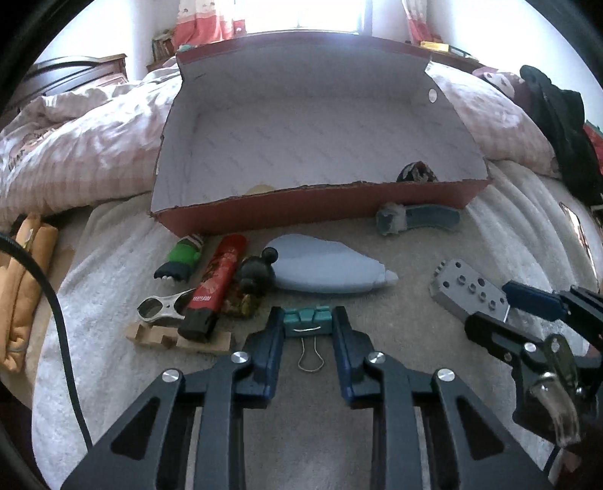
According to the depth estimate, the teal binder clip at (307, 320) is 11.5 cm from the camera.
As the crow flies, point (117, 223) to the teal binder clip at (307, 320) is 23.6 cm.
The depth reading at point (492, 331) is 8.8 cm.
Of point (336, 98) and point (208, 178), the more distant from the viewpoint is point (336, 98).
